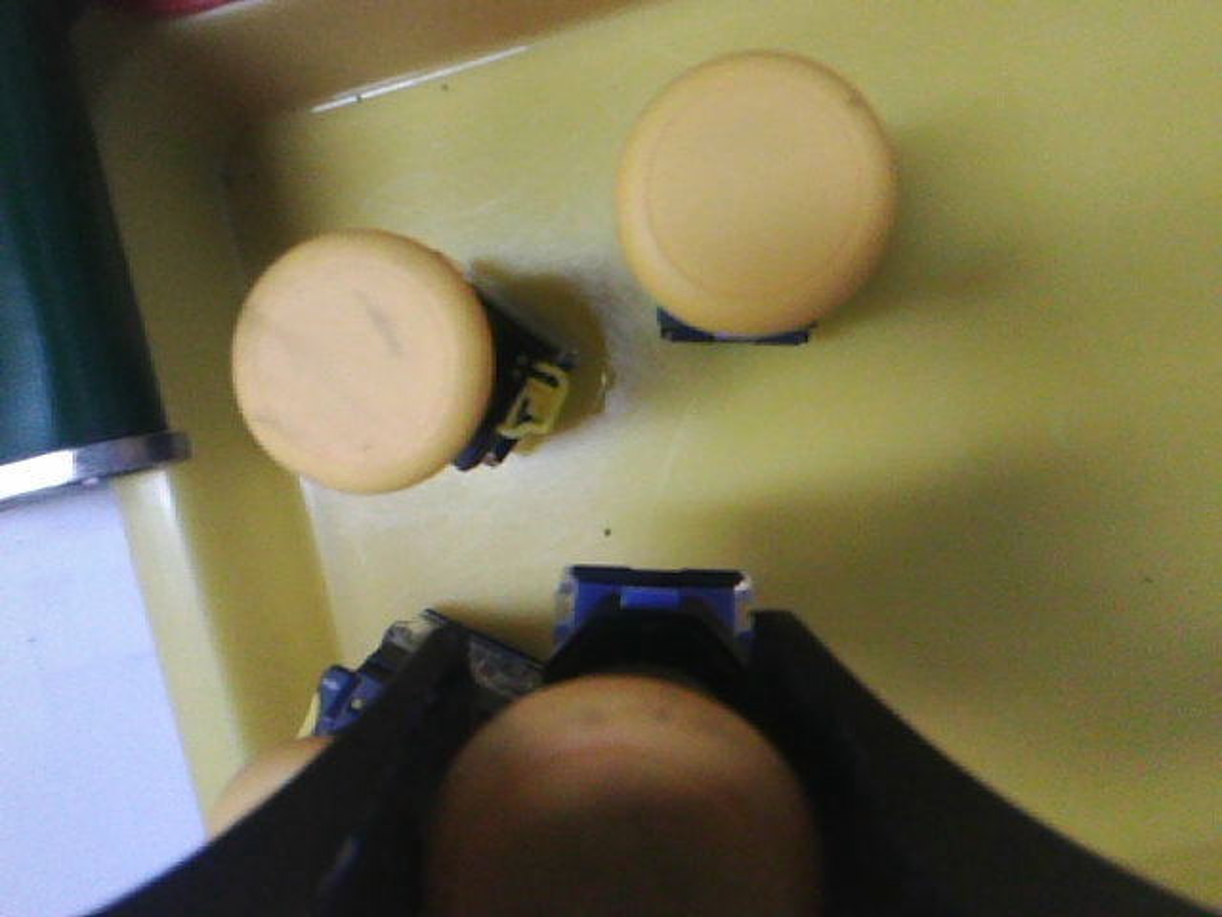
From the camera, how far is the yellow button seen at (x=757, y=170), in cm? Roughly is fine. Somewhere near 13 cm.
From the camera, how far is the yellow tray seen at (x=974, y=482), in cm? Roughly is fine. Somewhere near 20 cm.
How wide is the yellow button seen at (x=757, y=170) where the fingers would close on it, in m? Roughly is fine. 0.04 m or so.
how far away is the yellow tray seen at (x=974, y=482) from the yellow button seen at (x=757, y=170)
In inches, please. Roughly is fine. Looks like 4 in.
